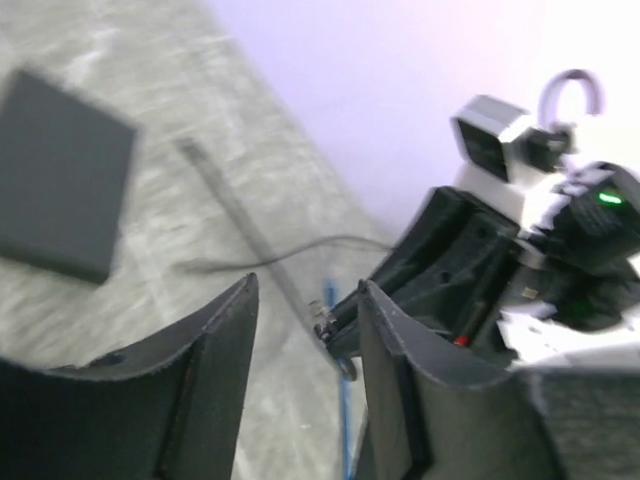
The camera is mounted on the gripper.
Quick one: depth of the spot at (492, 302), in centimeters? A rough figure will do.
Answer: 25 cm
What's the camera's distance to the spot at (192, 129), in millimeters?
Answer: 482 mm
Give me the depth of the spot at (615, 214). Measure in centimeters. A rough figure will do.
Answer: 25 cm
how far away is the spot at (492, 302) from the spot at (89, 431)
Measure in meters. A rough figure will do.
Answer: 0.24 m
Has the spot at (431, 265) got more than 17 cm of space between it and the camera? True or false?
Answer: True
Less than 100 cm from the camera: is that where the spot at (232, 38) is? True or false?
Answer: True
